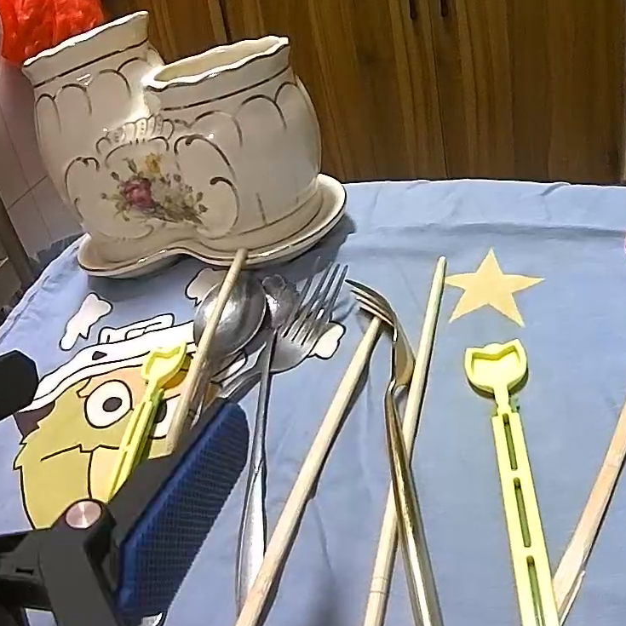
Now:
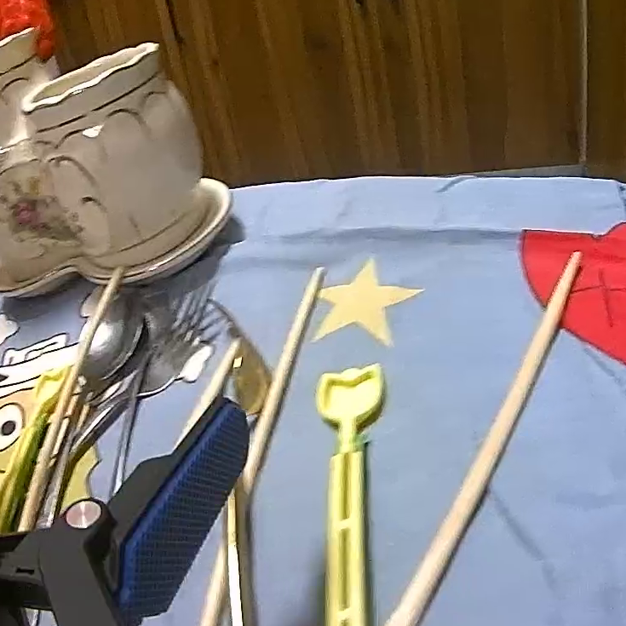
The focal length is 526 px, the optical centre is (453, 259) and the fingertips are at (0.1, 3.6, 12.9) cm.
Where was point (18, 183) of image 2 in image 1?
[133, 160]
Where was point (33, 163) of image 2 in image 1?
[156, 141]
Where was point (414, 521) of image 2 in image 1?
[569, 475]
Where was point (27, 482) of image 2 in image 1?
[143, 457]
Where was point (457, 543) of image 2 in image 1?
[612, 491]
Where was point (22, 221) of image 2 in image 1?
[132, 199]
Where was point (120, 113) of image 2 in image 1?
[258, 99]
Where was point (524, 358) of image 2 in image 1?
out of view
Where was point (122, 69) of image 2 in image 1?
[261, 56]
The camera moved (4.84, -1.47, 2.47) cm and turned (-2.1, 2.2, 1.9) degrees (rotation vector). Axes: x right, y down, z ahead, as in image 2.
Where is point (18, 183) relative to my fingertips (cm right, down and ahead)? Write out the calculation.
In image 1: (133, 160)
Lens distortion: too large to triangulate
Depth by eye ~ 20.1 cm
Right of the camera ~ -22.6 cm
Down from the camera ~ -3.9 cm
Offset = (right, down, depth) - fingertips = (-22.6, -3.9, 20.1) - (0.1, 3.6, 12.9) = (-22.7, -7.5, 7.2) cm
Between the fingers? no
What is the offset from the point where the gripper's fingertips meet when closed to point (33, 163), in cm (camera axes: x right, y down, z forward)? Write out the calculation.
In image 1: (156, 141)
Lens distortion: too large to triangulate
Depth by eye ~ 19.7 cm
Right of the camera ~ -21.0 cm
Down from the camera ~ -4.8 cm
Offset = (right, down, depth) - fingertips = (-21.0, -4.8, 19.7) - (0.1, 3.6, 12.9) = (-21.1, -8.4, 6.8) cm
Between the fingers? no
